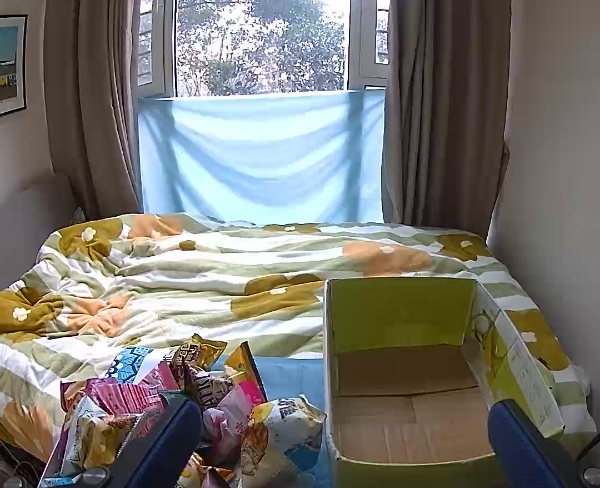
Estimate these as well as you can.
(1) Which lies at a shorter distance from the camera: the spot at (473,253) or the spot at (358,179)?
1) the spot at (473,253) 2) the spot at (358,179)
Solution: 1) the spot at (473,253)
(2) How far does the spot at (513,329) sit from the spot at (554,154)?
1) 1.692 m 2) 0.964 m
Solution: 2) 0.964 m
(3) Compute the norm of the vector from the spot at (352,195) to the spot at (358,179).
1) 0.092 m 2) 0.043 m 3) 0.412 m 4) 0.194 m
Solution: 1) 0.092 m
